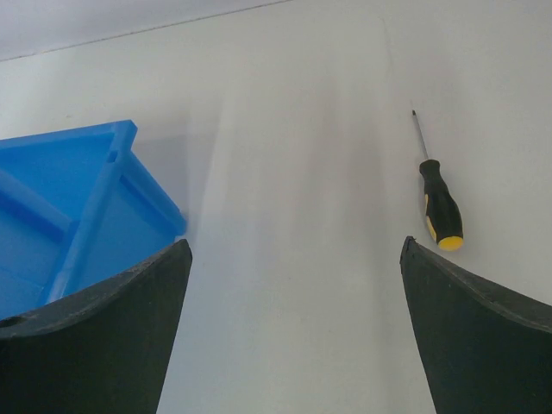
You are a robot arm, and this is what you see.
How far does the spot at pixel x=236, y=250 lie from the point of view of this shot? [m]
roughly 0.322 meters
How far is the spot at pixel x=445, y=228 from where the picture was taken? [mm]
roughly 262 millimeters
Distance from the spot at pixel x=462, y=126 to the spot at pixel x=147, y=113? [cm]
roughly 35.1 centimeters
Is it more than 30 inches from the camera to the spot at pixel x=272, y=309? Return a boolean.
false
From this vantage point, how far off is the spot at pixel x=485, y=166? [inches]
roughly 12.0 inches
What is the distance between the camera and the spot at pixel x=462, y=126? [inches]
roughly 13.2 inches
